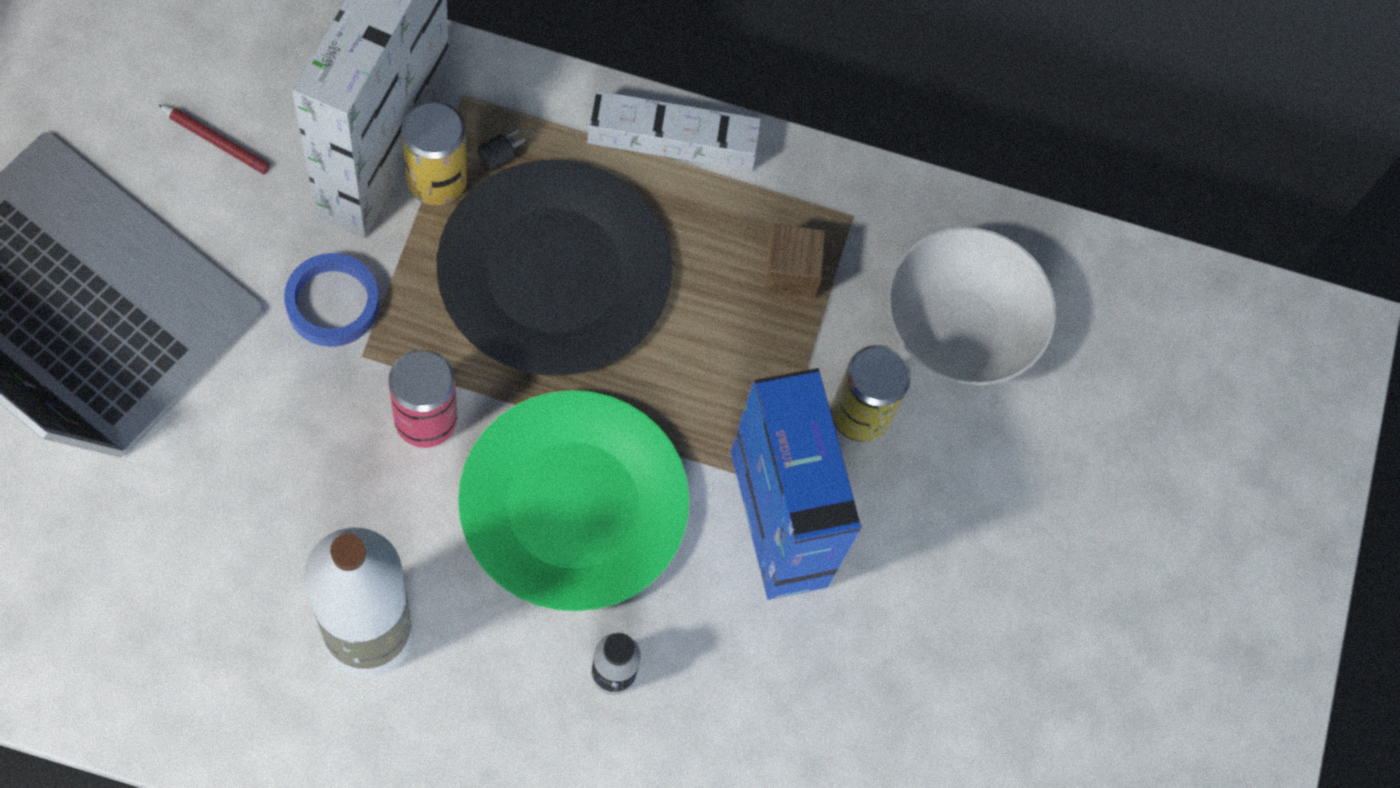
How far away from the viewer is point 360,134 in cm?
206.5

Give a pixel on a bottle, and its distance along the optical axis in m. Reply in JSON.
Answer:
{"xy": [615, 663], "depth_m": 2.013}

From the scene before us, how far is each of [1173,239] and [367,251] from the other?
2.931 ft

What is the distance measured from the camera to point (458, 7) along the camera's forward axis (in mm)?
2883

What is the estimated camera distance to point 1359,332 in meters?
2.33

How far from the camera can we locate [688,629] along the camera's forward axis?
84.24 inches

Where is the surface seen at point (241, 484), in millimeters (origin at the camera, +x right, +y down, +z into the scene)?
(-471, 93, 2151)

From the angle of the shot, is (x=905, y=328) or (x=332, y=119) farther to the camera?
(x=905, y=328)

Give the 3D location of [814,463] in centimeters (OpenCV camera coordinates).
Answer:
(10.8, 6.6, 197.8)

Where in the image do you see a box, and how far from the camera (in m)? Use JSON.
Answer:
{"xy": [367, 102], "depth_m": 2.040}

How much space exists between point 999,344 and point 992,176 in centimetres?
67.3

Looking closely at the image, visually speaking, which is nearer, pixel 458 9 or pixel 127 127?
pixel 127 127

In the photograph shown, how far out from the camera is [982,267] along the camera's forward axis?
7.523ft

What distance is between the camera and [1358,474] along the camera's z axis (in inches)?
89.19

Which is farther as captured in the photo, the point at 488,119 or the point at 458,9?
the point at 458,9

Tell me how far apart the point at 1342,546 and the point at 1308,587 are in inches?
2.46

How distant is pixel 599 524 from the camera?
2.16m

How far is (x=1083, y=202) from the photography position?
289.1 centimetres

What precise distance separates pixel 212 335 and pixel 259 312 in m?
0.05
